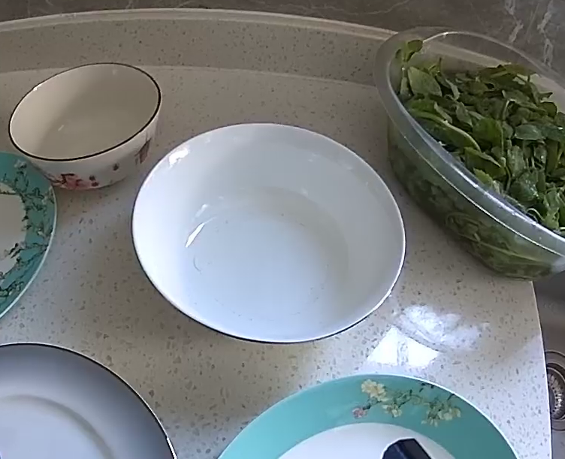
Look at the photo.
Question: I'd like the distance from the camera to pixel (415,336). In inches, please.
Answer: I'd estimate 11.7 inches.

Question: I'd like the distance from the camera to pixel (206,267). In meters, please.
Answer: Pixel (206,267) sits about 0.307 meters away.

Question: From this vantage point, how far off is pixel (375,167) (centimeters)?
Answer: Roughly 38.6 centimeters from the viewpoint.

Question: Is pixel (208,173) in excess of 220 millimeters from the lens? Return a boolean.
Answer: True

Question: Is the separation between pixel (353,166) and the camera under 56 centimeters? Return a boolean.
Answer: True

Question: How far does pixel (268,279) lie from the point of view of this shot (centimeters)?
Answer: Estimated at 30.7 centimeters.

